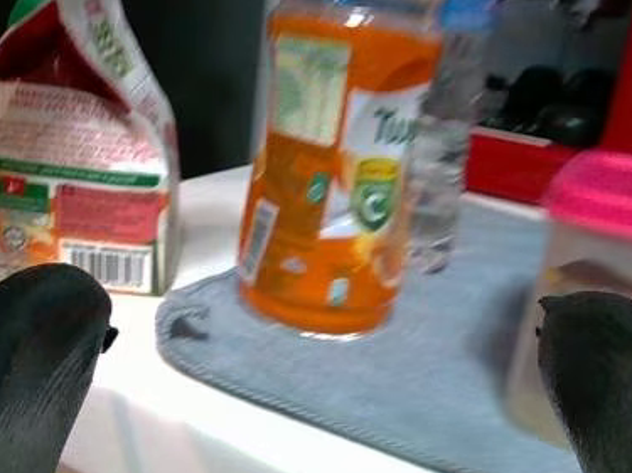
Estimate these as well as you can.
(1) depth of the spot at (430, 54)
A. 345mm
B. 116mm
C. 67mm
D. 200mm
Solution: D.
(2) Distance of the spot at (344, 312) from the lens?
A. 430mm
B. 609mm
C. 304mm
D. 214mm
Solution: D.
(3) Depth estimate for the spot at (290, 236), please.
A. 373mm
B. 210mm
Solution: B.
(4) The spot at (297, 285) — depth?
A. 212mm
B. 99mm
Solution: A.
